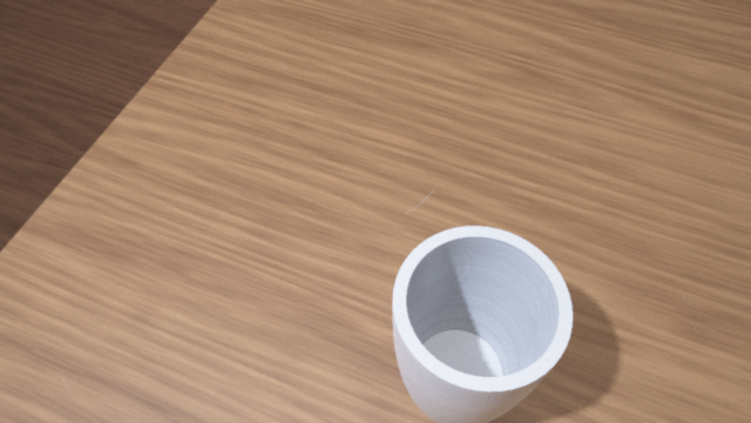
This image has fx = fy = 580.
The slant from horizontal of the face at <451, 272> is 88°.
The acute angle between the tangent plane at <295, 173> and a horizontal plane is 0°.
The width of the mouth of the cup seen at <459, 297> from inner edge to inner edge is 5.4 centimetres.
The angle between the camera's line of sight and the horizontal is 57°.
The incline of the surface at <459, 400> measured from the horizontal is 89°.
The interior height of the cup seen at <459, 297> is 7.8 centimetres.
